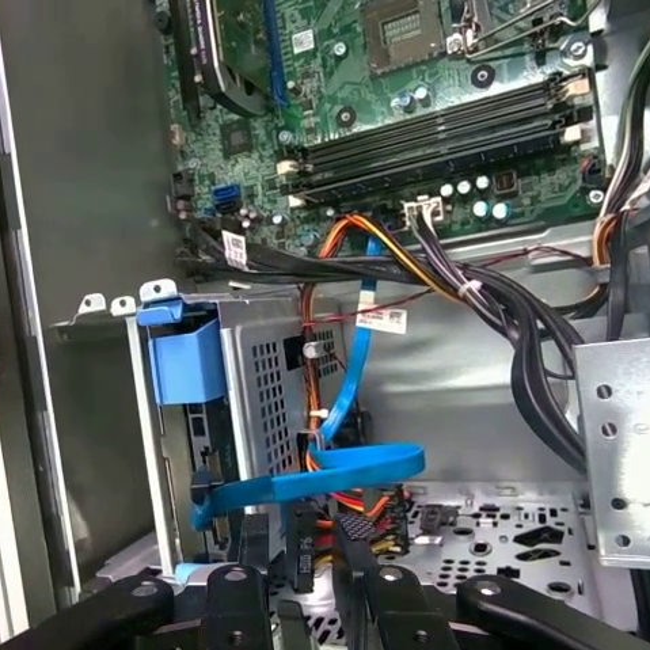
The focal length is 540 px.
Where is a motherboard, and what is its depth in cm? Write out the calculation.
Location: (320, 109)
Edges: (171, 127), (596, 127)
Size in the image = 596 - 171 = 425 px
Actual size ~ 24.7 cm
Depth = focal length * actual size / size in the image = 540 * 24.7 / 425 = 31.4 cm
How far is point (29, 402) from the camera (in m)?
0.223
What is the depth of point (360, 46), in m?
0.306
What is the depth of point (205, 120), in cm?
35.3
